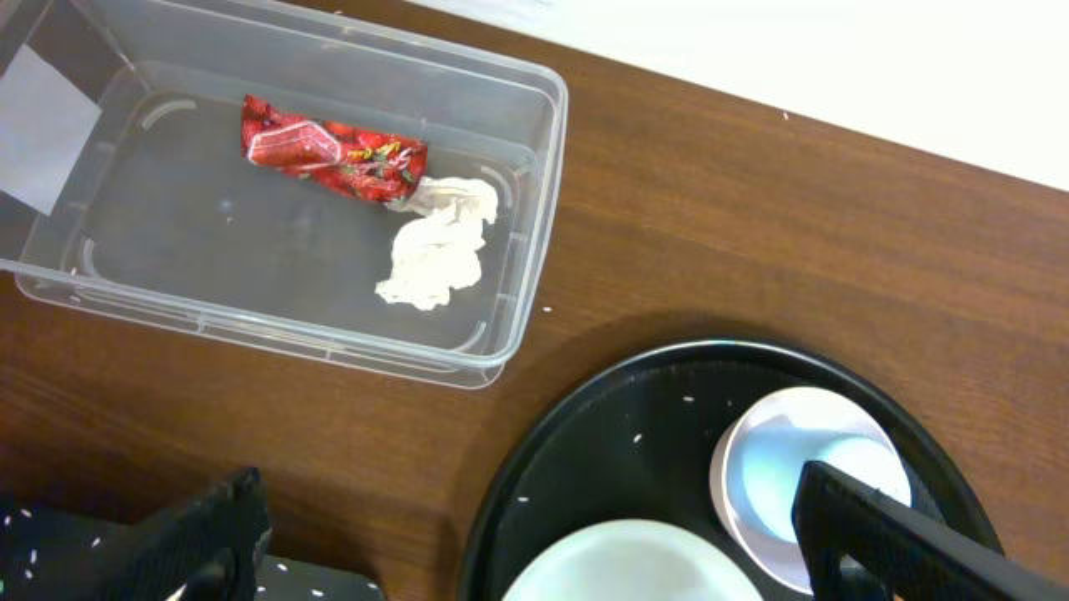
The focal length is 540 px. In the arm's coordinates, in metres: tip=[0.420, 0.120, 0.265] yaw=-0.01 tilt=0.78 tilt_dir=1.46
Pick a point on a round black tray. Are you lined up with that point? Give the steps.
Round black tray: at (585, 476)
Going straight down, the gripper lands at: (490, 482)
Error right in the image: about 0.062 m
Error up in the image: about 0.005 m
Image right, in the arm's axes = (cos(yaw), sin(yaw)) = (cos(-0.01), sin(-0.01)) = (1.000, -0.010)
Image up, in the arm's axes = (-sin(yaw), cos(yaw)) = (0.010, 1.000)
Move = error right * image right + error up * image up = 0.062 * (1.000, -0.010) + 0.005 * (0.010, 1.000) = (0.062, 0.004) m
New position = tip + move = (0.420, 0.120) + (0.062, 0.004) = (0.482, 0.124) m
Distance to move = sqrt(0.062^2 + 0.004^2) = 0.062 m
Lined up (within 0.02 m)? 0.062 >= 0.02, so no
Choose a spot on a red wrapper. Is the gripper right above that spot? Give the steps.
Red wrapper: at (369, 164)
Going straight down, the gripper lands at: (490, 482)
Error right in the image: about -0.094 m
Error up in the image: about 0.212 m
Image right, in the arm's axes = (cos(yaw), sin(yaw)) = (cos(-0.01), sin(-0.01)) = (1.000, -0.010)
Image up, in the arm's axes = (-sin(yaw), cos(yaw)) = (0.010, 1.000)
Move = error right * image right + error up * image up = -0.094 * (1.000, -0.010) + 0.212 * (0.010, 1.000) = (-0.092, 0.213) m
New position = tip + move = (0.420, 0.120) + (-0.092, 0.213) = (0.328, 0.333) m
Distance to move = sqrt((-0.092)^2 + 0.213^2) = 0.232 m
Lined up (within 0.02 m)? 0.232 >= 0.02, so no
